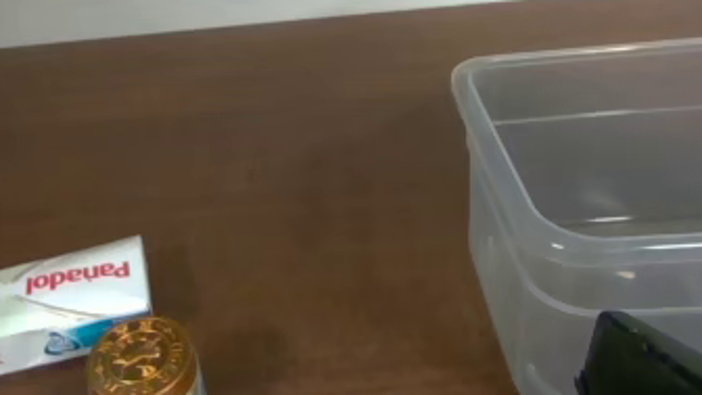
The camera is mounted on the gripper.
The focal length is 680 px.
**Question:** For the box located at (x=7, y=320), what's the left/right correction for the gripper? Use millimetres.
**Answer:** left: 112

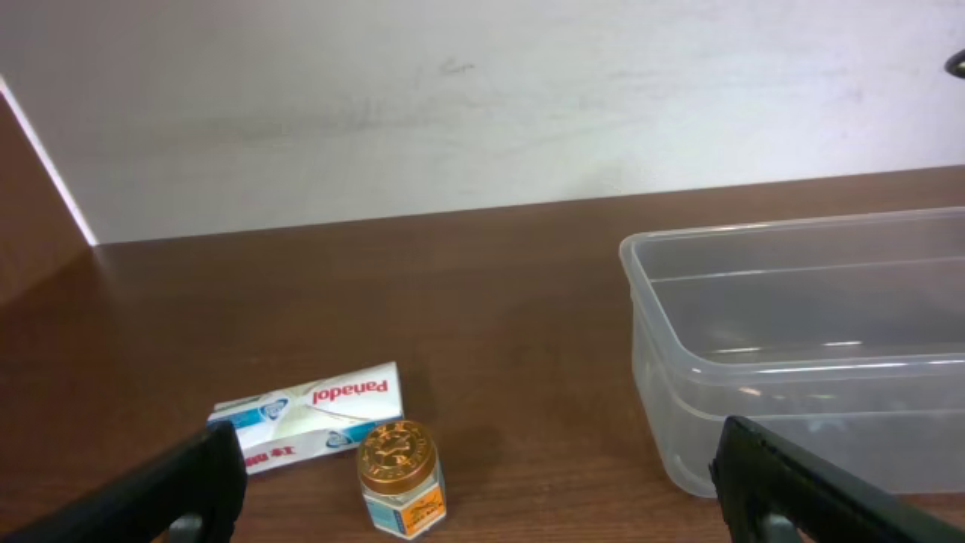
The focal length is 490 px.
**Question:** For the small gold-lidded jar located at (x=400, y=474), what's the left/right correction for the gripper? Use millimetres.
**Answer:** left: 40

